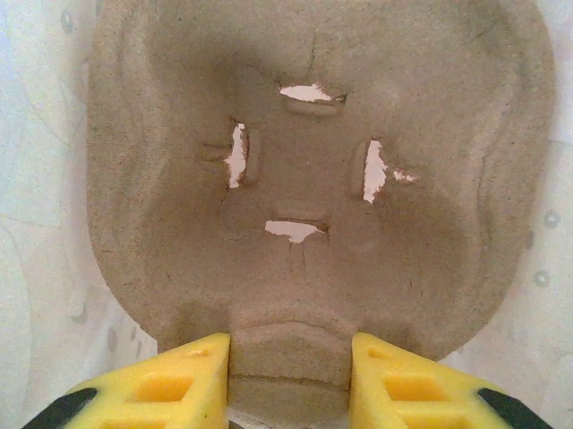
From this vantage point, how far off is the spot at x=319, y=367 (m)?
0.081 m.
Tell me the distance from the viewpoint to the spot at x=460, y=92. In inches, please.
About 3.5 in.
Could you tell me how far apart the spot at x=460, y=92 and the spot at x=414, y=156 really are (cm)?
It's about 2.0 cm.
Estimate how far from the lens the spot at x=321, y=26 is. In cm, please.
Close to 8.9 cm.
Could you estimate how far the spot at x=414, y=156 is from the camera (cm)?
It's roughly 10.0 cm from the lens.
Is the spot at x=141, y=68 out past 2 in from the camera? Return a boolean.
True
